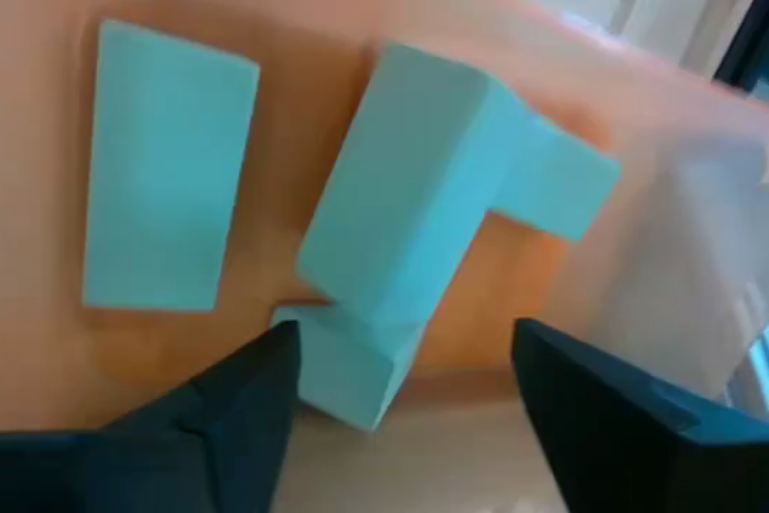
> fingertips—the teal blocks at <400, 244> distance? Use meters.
0.024 m.
